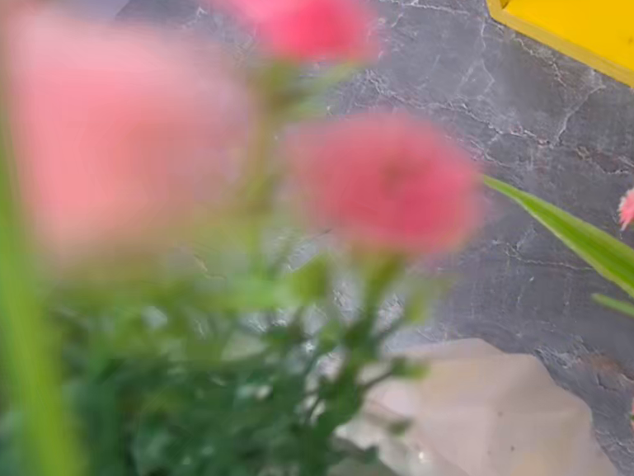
1. camera to the spot at (551, 256) distance pls
a) 14 cm
b) 97 cm
c) 26 cm
d) 50 cm
c
2. camera to the spot at (558, 289) distance pls
a) 15 cm
b) 9 cm
c) 26 cm
d) 6 cm
c
3. camera to the spot at (584, 129) distance pls
a) 28 cm
b) 40 cm
a
4. camera to the spot at (490, 27) distance pls
a) 50 cm
b) 111 cm
c) 34 cm
d) 74 cm
c
5. camera to the spot at (538, 154) distance pls
a) 20 cm
b) 29 cm
b
6. camera to the spot at (411, 12) distance pls
a) 37 cm
b) 10 cm
c) 5 cm
d) 19 cm
a
7. If I'm looking through this camera, how far away is the spot at (566, 2)?
a) 30 cm
b) 18 cm
a
